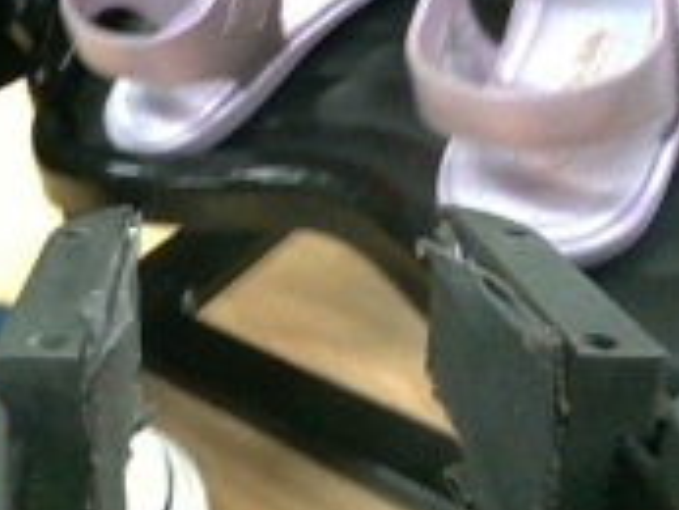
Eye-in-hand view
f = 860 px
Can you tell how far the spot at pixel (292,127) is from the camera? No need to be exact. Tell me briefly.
Estimated at 27 centimetres.
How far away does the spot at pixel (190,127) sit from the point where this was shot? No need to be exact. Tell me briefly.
Somewhere near 27 centimetres.
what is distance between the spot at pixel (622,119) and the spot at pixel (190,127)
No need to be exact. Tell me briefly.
Around 14 centimetres, point to point.
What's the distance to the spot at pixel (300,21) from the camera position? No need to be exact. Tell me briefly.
Looks like 27 centimetres.
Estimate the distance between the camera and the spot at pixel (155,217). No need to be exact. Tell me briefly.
Close to 27 centimetres.
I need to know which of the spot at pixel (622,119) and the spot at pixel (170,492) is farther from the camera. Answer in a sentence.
I think the spot at pixel (170,492).
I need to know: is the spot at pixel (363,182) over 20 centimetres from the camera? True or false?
true
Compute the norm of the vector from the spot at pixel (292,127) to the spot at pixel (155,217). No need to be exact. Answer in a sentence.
I'd say 5 centimetres.
